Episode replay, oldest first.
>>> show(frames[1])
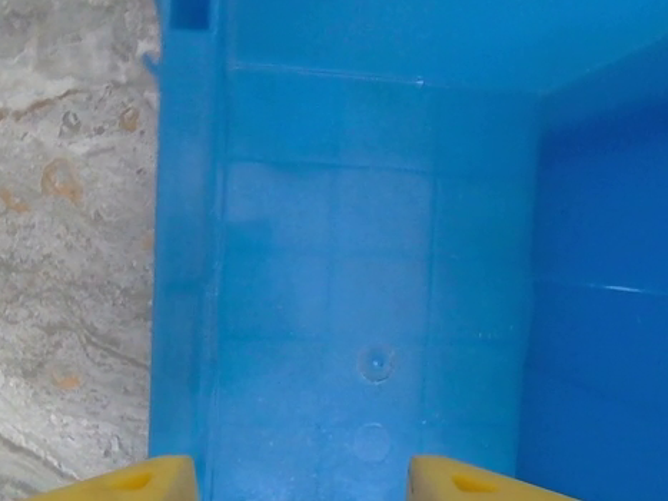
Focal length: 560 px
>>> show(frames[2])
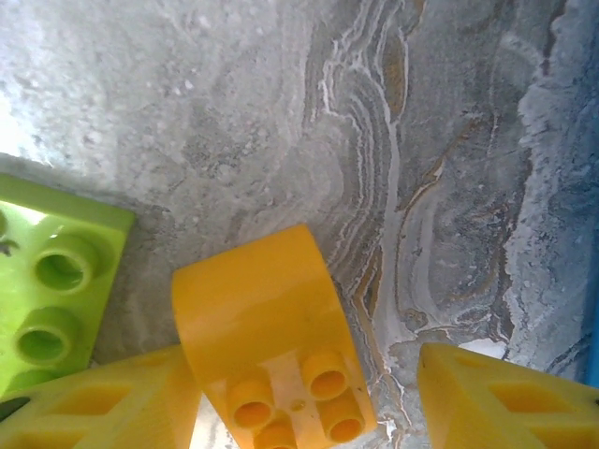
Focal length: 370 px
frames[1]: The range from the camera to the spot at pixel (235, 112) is 21.0 cm.
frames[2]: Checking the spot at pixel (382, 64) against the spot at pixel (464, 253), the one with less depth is the spot at pixel (382, 64).
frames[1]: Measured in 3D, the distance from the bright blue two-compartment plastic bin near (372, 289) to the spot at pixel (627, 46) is 11.8 cm.
